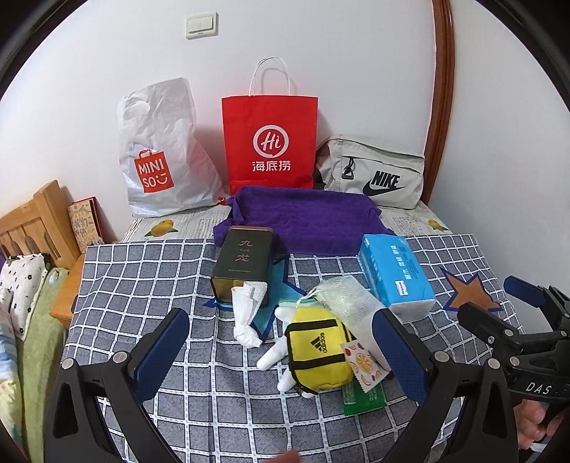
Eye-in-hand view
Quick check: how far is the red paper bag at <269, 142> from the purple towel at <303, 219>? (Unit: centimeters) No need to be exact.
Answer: 21 centimetres
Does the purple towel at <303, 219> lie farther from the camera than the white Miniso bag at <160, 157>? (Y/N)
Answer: Y
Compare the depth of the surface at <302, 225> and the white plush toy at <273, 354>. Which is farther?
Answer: The surface at <302, 225>
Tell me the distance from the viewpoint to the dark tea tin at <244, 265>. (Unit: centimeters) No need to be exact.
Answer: 30 centimetres
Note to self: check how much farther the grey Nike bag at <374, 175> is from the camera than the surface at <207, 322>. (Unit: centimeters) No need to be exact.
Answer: 24 centimetres
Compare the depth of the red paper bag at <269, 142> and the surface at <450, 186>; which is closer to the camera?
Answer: The red paper bag at <269, 142>
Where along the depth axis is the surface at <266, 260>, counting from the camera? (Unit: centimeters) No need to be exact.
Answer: 31 centimetres
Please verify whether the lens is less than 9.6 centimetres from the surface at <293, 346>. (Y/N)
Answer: N
